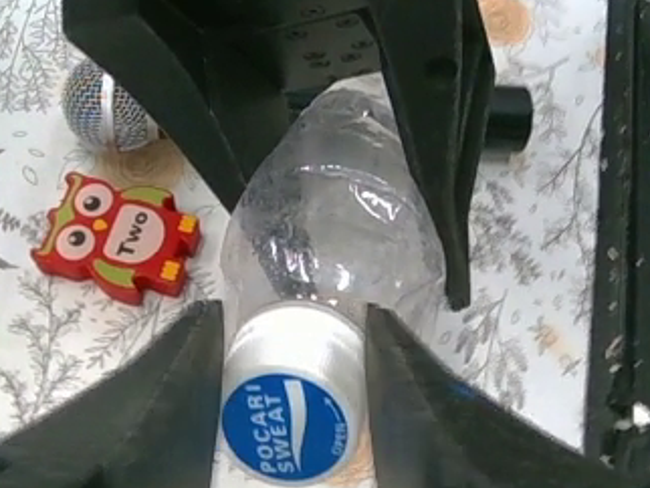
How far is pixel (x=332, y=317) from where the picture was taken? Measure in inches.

Around 6.2 in.

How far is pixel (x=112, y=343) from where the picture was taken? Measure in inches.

Around 14.4 in.

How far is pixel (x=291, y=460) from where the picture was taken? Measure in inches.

Around 6.0 in.

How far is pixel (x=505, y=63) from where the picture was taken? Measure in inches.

Around 17.7 in.

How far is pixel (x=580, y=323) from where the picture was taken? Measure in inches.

Around 15.2 in.

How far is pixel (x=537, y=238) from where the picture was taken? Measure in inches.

Around 15.9 in.

